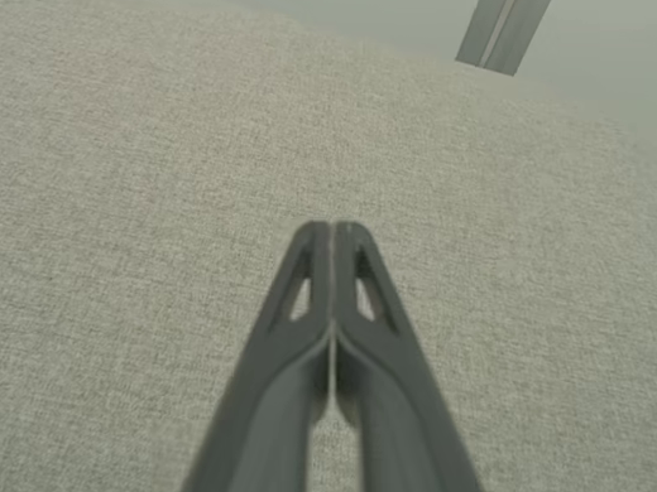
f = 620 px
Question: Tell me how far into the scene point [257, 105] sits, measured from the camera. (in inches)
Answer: 12.3 in

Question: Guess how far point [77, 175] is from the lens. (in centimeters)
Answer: 24.3 cm

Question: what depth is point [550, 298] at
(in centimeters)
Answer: 25.7 cm

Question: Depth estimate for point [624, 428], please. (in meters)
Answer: 0.221 m

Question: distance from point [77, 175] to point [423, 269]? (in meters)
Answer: 0.144 m

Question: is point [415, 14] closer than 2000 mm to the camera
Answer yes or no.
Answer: Yes

